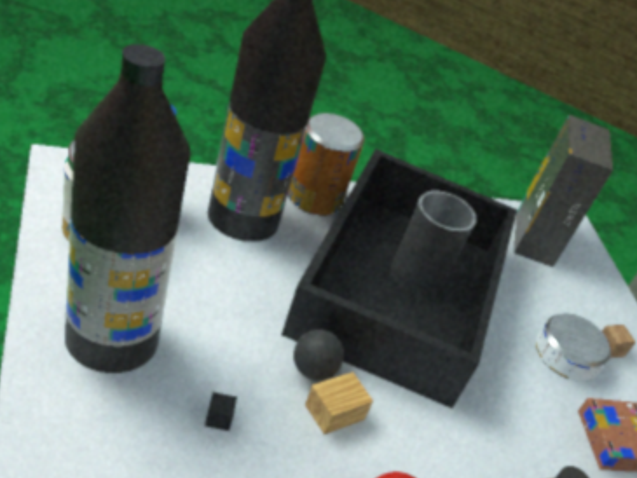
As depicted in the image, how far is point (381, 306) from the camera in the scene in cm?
91.7

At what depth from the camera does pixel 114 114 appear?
0.604 meters

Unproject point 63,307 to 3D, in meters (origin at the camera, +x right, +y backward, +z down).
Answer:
(-0.252, -0.804, 0.069)

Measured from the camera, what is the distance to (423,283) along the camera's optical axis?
0.936 m

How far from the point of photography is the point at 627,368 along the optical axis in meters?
0.947

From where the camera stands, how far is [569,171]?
976 mm

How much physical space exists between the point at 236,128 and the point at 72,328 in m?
0.273

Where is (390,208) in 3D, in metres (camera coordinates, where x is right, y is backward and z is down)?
(0.097, -1.064, -0.041)

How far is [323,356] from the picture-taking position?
778 millimetres

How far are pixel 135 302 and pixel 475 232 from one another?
1.652 feet

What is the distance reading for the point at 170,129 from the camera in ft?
2.038

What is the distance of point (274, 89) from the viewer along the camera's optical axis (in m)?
0.818

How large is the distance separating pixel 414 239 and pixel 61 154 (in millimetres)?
434

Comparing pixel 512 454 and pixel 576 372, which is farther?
pixel 576 372

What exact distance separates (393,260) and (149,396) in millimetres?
358
